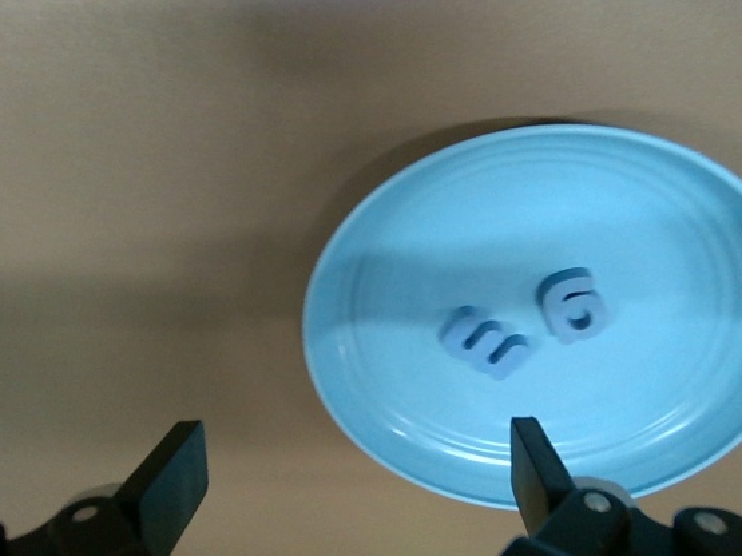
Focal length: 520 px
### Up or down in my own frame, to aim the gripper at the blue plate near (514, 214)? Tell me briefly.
Move up.

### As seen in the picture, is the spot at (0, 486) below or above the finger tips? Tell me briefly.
In the picture, the spot at (0, 486) is below the finger tips.

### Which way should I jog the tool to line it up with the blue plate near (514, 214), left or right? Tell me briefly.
Easy: right.

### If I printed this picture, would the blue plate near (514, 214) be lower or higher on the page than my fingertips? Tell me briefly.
The blue plate near (514, 214) is higher in the picture.

